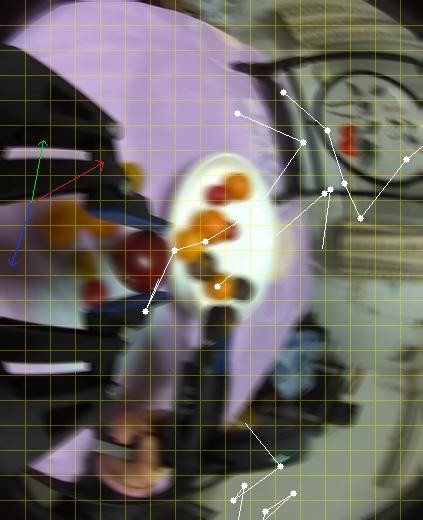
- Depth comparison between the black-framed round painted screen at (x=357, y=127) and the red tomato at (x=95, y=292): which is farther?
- The black-framed round painted screen.
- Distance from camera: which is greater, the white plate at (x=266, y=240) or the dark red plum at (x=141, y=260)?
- The white plate.
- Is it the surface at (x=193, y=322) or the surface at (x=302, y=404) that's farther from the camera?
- The surface at (x=302, y=404).
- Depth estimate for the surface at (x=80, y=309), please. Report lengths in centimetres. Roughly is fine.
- ~16 centimeters.
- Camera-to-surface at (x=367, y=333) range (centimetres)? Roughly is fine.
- ~110 centimeters.
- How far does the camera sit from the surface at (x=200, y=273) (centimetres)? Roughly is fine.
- ~24 centimeters.
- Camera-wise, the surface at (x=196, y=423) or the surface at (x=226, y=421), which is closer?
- The surface at (x=196, y=423).
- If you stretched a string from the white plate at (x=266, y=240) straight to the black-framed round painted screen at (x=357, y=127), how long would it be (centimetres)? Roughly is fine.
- ~33 centimeters.
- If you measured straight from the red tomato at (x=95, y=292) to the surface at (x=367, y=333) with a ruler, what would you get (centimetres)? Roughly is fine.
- ~164 centimeters.
